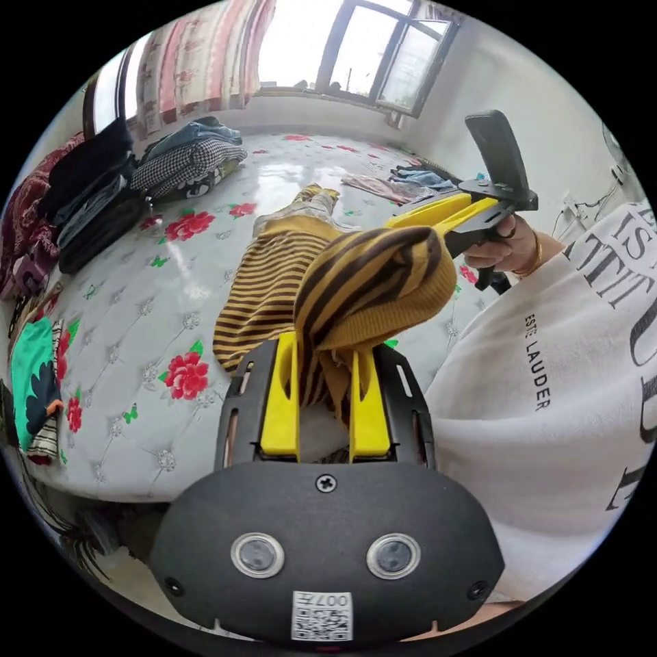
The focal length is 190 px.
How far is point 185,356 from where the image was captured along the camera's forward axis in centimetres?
26.2

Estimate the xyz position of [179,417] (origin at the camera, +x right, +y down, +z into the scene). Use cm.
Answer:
(-22.4, 12.5, 21.6)

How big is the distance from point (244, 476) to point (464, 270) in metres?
0.715

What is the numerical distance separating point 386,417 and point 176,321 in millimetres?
370

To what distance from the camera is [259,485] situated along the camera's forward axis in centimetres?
4.4

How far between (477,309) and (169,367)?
71.3 cm

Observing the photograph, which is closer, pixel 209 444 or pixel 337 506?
pixel 337 506

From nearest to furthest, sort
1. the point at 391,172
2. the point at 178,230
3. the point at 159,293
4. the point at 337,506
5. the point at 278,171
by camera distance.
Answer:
1. the point at 337,506
2. the point at 159,293
3. the point at 178,230
4. the point at 278,171
5. the point at 391,172

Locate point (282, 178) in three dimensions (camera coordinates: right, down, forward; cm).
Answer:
(-18.1, -57.9, 57.1)

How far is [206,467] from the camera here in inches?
7.66

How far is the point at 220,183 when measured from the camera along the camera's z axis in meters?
0.513

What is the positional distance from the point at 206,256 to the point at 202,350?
0.225m

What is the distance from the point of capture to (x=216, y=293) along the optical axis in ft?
1.052

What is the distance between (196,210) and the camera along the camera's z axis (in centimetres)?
42.4

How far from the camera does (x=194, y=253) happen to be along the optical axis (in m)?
0.353

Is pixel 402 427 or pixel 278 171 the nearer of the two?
pixel 402 427

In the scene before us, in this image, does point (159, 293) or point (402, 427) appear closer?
point (402, 427)

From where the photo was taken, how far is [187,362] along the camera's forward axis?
10.16 inches

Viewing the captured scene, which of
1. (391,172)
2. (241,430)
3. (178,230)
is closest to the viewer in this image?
(241,430)

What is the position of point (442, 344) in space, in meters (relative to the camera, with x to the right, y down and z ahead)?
(0.230, 0.022, 0.356)

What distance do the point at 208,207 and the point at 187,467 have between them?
25.39 inches

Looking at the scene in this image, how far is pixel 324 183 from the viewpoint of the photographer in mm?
597

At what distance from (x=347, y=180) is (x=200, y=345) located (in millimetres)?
762
